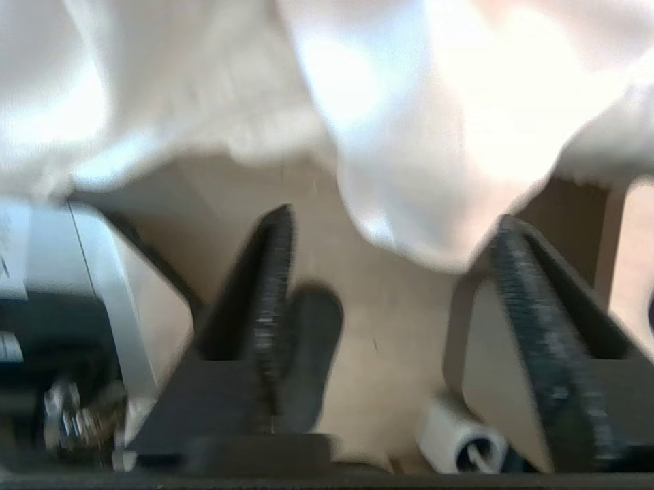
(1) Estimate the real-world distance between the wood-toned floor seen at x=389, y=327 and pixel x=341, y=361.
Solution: 11.2 centimeters
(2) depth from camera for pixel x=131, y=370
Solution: 55.0 centimeters
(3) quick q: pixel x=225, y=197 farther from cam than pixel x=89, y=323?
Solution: Yes
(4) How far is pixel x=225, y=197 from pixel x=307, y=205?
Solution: 14.1 centimeters
